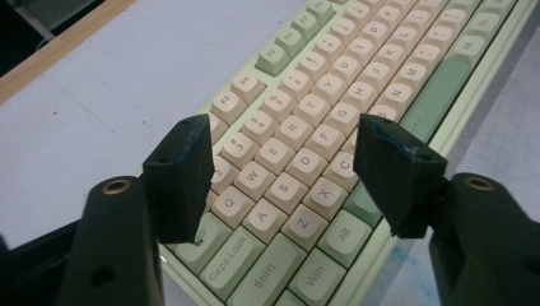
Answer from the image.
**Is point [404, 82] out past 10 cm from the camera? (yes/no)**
Yes

